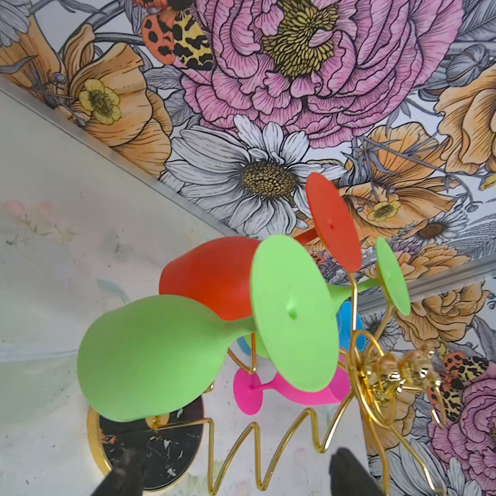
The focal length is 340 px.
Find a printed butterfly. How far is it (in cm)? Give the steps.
Pixel: (172, 33)
Endpoints: (143, 39), (199, 24)
Apparent size = sqrt((199 - 143)^2 + (39 - 24)^2) = 58 px
Actual size: about 7.2 cm
Depth = focal length * actual size / apparent size = 340 * 7.2 / 58 = 42.2 cm
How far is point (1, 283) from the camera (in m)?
0.352
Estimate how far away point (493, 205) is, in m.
0.669
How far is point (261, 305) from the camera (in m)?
0.149
